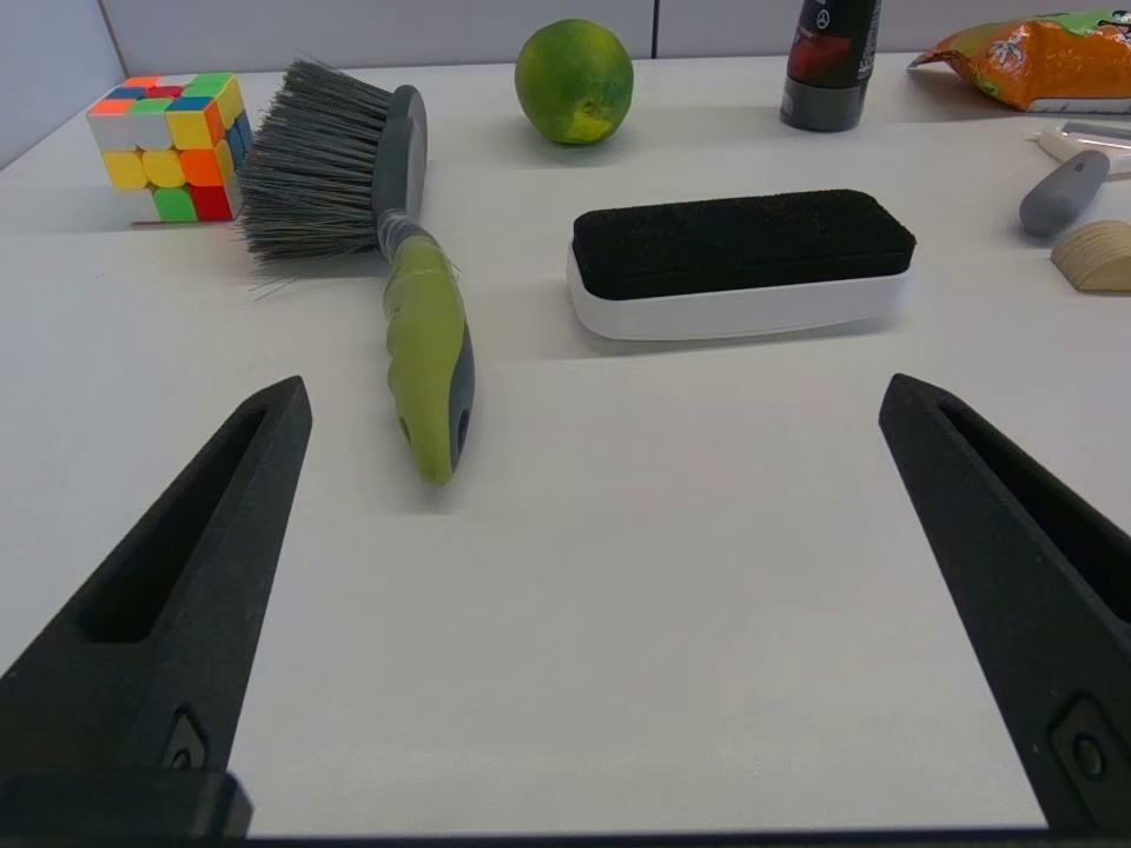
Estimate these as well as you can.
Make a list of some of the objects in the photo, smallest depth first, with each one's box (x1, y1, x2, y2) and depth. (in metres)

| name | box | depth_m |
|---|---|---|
| green handled brush | [239, 60, 474, 485] | 0.340 |
| rubik's cube | [87, 73, 252, 223] | 0.361 |
| green lime | [515, 19, 634, 144] | 0.404 |
| black bottle | [780, 0, 880, 132] | 0.424 |

